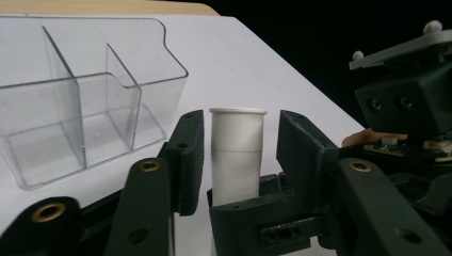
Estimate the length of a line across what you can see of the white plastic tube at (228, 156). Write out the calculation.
Real span ≈ 2.3 cm
Edge pixels: (211, 156), (261, 156)
Span in the image = 261 − 211 = 50 px
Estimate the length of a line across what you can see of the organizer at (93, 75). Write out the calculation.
Real span ≈ 11.8 cm
Edge pixels: (93, 18), (93, 165)
Span in the image = 165 − 18 = 147 px
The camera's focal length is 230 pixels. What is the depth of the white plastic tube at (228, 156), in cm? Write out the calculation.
Distance from the camera = focal length × real span / span in the image = 230 × 2.3 / 50 = 10.6 cm
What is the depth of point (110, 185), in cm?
19.5
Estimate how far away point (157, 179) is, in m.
0.07
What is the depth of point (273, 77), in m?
0.43
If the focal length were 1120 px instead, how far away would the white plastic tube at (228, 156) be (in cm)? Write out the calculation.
Distance from the camera = focal length × real span / span in the image = 1120 × 2.3 / 50 = 51.5 cm
